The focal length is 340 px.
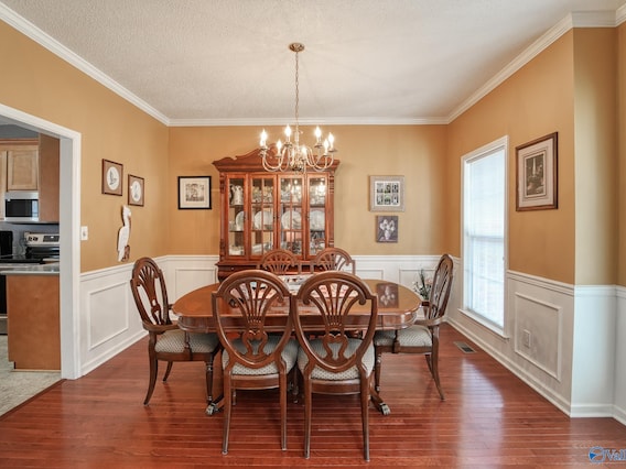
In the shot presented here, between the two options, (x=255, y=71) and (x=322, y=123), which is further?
(x=322, y=123)

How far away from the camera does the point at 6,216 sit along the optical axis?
12.9 ft

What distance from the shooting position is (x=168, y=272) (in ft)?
14.3

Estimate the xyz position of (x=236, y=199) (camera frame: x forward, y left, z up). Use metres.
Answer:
(4.10, 0.94, 0.42)

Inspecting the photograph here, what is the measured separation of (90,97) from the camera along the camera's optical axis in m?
2.92

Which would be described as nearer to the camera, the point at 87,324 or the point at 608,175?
the point at 608,175

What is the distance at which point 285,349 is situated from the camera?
2.12 m

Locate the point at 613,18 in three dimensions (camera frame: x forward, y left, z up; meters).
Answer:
(2.27, -1.93, 1.39)

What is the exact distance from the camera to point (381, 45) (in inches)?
103

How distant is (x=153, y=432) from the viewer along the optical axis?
2.04 meters

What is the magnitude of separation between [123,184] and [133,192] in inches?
7.2

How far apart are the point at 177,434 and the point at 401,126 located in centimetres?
405

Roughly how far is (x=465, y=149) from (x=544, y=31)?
5.02 feet

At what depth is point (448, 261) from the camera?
254 cm

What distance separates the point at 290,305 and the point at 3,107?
2.20 meters

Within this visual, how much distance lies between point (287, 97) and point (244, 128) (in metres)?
1.00

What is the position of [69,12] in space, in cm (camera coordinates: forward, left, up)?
(212, 157, 143)

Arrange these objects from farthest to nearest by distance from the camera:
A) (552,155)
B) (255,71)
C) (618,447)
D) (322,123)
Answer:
(322,123) > (255,71) > (552,155) > (618,447)

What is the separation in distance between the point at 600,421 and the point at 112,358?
383 cm

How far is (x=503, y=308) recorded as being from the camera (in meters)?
3.26

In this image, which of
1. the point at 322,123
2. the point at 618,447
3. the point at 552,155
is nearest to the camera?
the point at 618,447

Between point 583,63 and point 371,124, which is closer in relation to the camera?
point 583,63

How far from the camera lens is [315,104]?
151 inches
